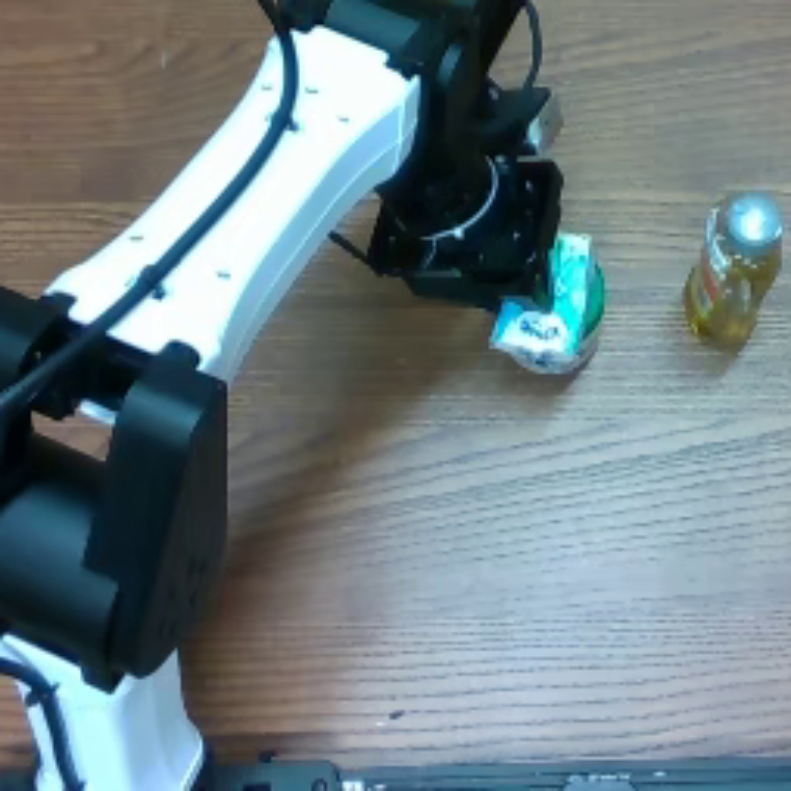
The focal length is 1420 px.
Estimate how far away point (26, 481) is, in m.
0.49
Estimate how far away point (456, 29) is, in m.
0.61
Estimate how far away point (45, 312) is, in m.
0.46
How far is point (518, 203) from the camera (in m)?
0.75
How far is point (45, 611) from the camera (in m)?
0.48
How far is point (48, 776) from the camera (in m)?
0.64
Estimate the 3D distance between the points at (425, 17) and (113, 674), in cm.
28.5
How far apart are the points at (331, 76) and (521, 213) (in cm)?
19.9
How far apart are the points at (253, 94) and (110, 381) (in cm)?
13.2
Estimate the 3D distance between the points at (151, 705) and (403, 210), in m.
0.26
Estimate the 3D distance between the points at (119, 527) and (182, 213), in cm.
11.2
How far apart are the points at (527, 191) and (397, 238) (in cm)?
7.6
